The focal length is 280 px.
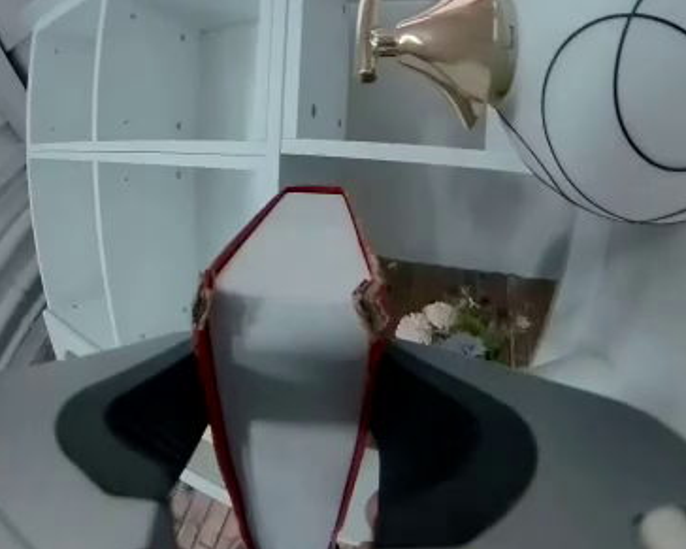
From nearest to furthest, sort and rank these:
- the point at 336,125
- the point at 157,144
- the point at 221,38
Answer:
the point at 157,144 → the point at 336,125 → the point at 221,38

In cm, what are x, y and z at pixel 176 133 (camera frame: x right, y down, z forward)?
(-32.4, -26.5, 44.4)

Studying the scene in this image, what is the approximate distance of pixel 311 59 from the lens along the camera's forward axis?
235 millimetres

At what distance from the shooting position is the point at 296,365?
0.081 meters

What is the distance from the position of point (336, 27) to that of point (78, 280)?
32.49 inches

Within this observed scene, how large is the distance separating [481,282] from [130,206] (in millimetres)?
1084

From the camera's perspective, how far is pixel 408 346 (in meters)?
0.090

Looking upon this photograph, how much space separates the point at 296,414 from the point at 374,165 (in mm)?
854

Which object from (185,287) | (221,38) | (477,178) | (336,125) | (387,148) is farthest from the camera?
(477,178)

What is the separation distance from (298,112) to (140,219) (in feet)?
1.248

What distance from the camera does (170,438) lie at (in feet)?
0.228

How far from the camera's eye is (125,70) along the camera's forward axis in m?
0.292

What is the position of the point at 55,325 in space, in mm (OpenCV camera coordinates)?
(-672, 170, 499)

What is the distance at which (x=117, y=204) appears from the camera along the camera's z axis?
0.370m

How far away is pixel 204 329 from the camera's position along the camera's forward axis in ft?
0.241

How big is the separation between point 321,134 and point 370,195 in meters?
0.634

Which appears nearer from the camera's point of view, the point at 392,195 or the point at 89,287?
the point at 89,287

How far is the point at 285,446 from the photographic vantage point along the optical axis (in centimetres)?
9.5

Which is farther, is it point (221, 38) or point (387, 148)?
point (221, 38)

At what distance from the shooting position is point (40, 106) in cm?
32.8

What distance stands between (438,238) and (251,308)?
3.246ft

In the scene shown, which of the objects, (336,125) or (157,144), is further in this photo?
(336,125)

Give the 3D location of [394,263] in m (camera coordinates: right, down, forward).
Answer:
(0.196, -0.040, 1.092)
